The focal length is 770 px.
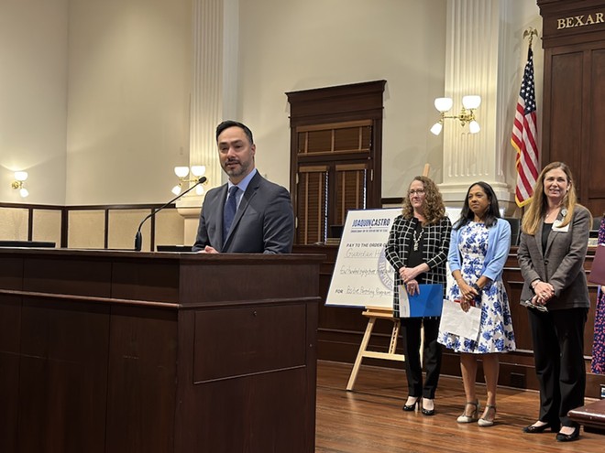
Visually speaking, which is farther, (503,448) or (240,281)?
(503,448)

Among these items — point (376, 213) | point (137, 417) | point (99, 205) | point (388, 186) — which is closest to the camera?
point (137, 417)

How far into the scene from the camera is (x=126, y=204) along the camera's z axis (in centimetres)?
1143

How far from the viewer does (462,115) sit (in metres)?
7.84

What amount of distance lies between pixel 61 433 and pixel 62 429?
2 cm

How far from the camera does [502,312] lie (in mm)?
5000

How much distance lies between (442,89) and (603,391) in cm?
418

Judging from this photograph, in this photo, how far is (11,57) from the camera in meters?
11.6

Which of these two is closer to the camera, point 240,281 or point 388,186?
point 240,281

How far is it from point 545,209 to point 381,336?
2989mm

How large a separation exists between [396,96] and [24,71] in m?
6.14

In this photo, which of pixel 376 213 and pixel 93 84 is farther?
pixel 93 84

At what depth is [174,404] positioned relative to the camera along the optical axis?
2.56 meters

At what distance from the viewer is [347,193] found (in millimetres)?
9234

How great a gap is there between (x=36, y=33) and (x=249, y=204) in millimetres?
9902

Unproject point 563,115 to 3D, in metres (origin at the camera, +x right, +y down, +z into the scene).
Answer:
(2.49, -1.06, 7.39)

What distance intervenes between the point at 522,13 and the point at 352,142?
95.2 inches

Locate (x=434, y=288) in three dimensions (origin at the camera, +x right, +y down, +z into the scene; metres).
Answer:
(0.92, 0.43, 5.35)

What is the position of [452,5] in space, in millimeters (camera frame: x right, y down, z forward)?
(1580, -2339, 8148)

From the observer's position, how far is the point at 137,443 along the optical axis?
2.67 m

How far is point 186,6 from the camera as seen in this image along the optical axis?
10945 mm

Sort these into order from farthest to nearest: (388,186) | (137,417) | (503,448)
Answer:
1. (388,186)
2. (503,448)
3. (137,417)

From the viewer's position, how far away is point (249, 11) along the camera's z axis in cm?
1033
